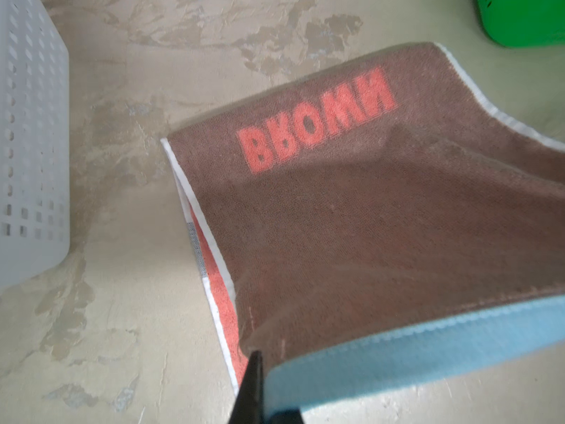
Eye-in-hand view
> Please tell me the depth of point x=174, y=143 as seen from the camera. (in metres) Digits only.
0.207
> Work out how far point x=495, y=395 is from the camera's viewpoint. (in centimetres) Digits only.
20.8
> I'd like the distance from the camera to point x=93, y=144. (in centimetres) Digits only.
20.5
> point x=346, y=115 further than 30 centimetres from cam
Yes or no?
no
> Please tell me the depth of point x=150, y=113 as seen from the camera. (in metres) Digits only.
0.213
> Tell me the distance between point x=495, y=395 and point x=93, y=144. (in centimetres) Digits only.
39.6
